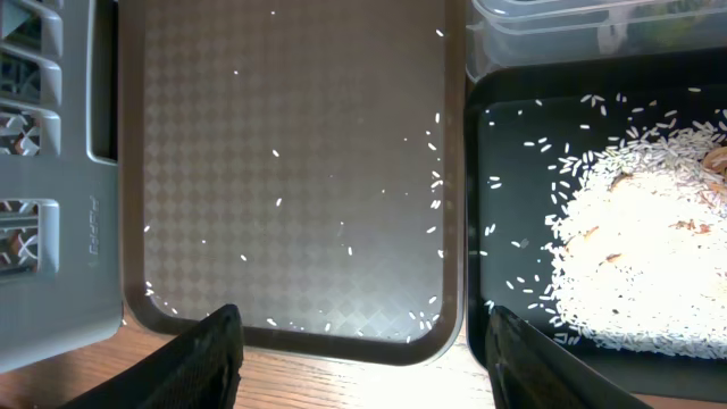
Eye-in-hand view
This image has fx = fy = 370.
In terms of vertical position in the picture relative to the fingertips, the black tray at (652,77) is further up.
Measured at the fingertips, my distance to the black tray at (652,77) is 25 cm.
